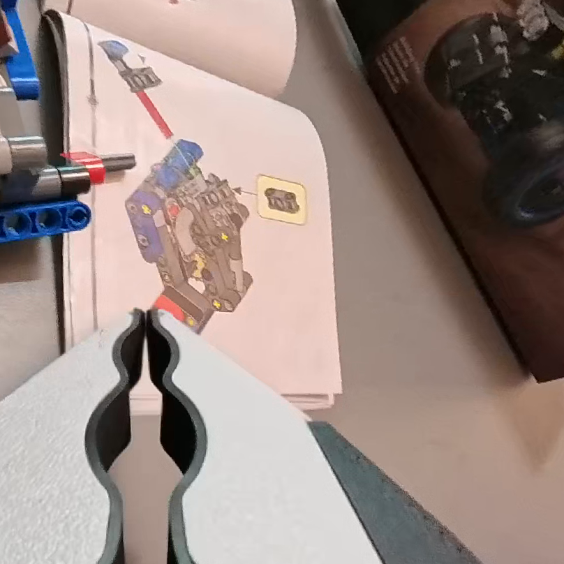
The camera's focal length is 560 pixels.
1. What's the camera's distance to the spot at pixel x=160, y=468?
15.3 cm
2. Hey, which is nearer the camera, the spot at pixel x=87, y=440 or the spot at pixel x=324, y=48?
the spot at pixel x=87, y=440
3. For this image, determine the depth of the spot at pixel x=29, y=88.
14.9 cm
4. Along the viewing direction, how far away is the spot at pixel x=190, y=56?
22.1 cm
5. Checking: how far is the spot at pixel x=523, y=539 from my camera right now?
27.1 cm
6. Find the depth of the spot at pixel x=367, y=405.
22.9 cm
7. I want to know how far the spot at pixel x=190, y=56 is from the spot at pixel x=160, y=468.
15.2 cm
